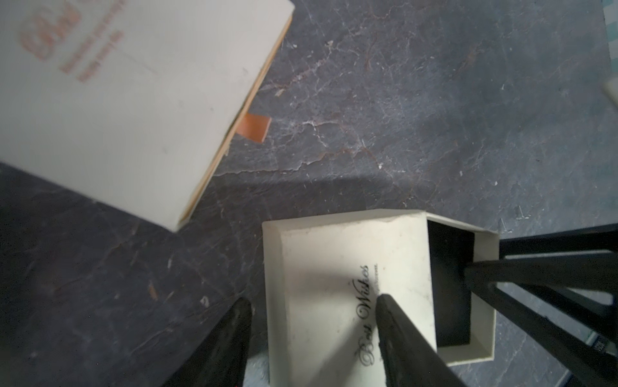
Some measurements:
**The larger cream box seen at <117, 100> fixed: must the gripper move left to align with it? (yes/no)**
Yes.

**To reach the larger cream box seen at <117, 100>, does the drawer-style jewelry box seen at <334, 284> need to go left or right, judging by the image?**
Left.

